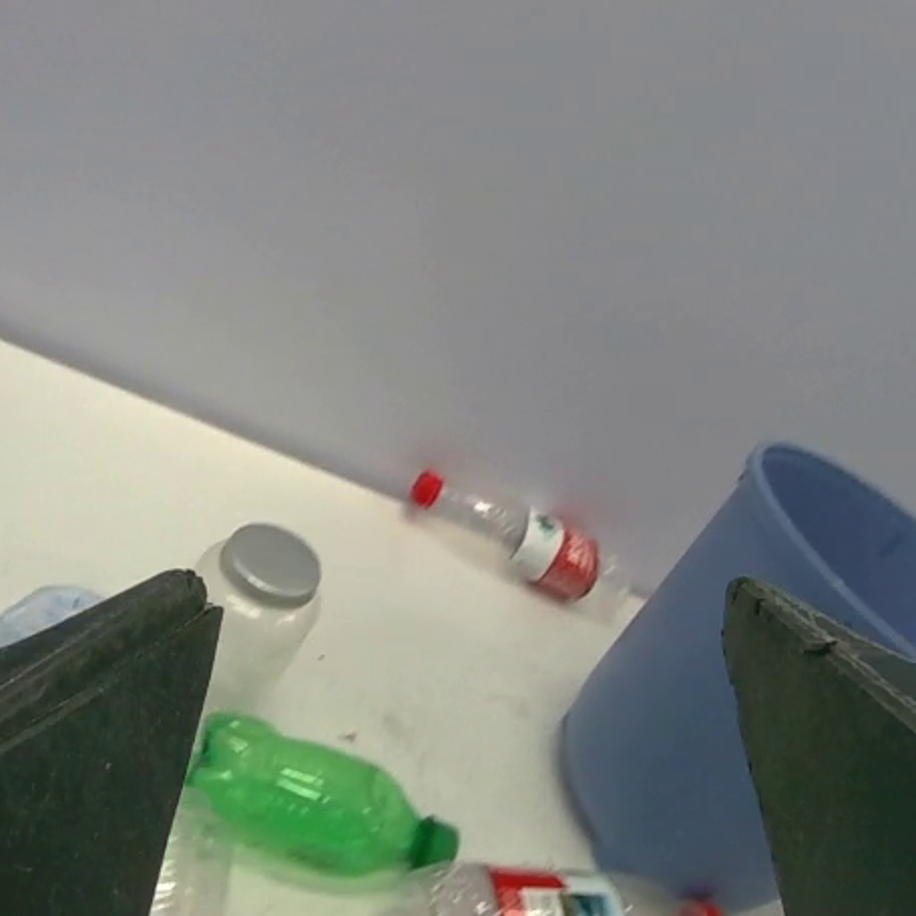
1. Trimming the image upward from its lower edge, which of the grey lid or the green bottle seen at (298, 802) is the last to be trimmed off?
the grey lid
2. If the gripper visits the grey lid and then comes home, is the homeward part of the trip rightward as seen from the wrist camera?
yes
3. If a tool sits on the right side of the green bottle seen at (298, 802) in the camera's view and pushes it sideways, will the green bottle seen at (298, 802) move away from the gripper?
yes
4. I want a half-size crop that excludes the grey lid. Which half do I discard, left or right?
left
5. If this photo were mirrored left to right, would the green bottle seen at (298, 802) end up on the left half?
no
